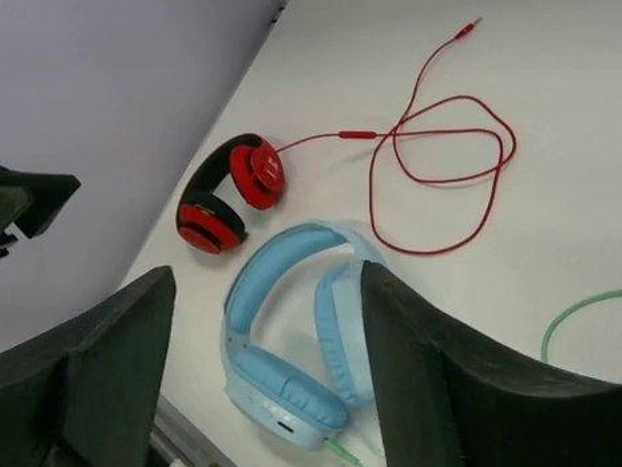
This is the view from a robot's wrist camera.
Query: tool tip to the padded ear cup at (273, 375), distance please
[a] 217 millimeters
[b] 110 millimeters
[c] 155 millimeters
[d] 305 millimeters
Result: d
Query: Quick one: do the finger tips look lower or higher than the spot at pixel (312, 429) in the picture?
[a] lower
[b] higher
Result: b
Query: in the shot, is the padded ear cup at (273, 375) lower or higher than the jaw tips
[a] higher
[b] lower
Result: b
